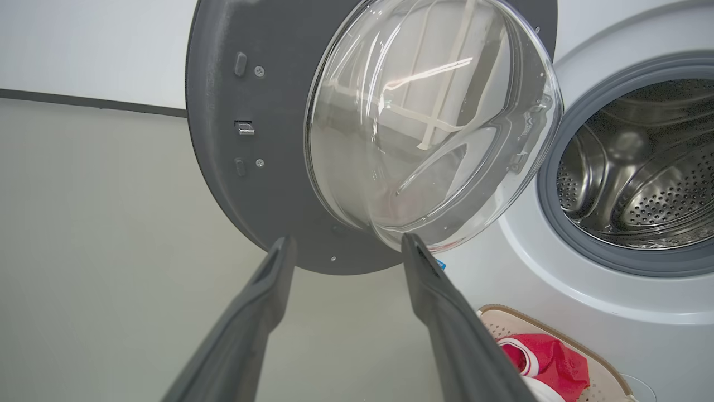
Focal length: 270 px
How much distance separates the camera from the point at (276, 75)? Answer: 7.4 inches or so.
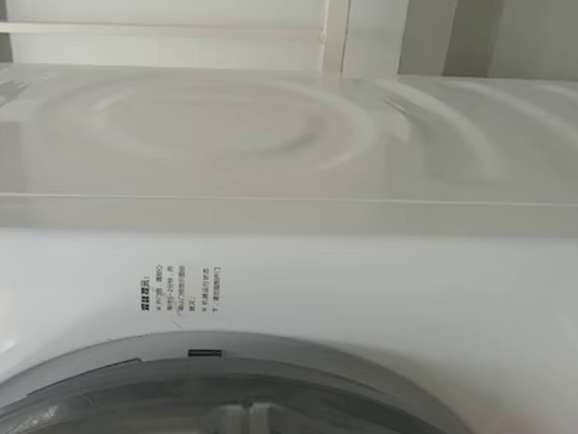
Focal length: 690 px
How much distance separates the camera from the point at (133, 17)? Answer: 41.2 inches or so.
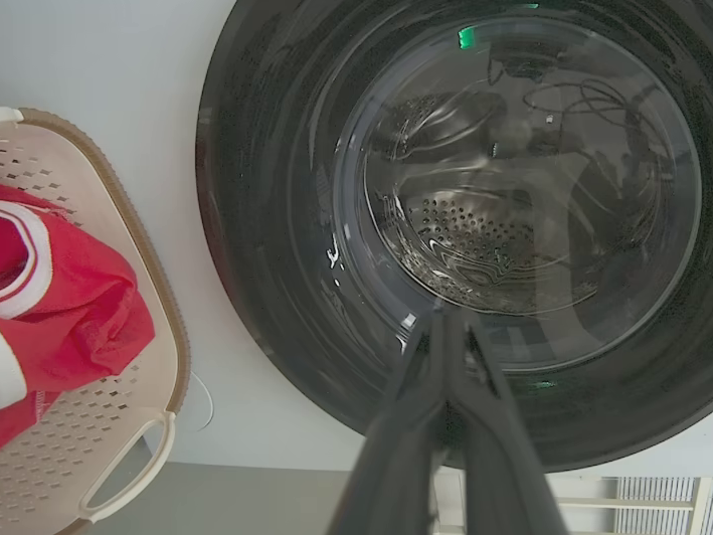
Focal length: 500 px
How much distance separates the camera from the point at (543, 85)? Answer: 12.5 inches or so.
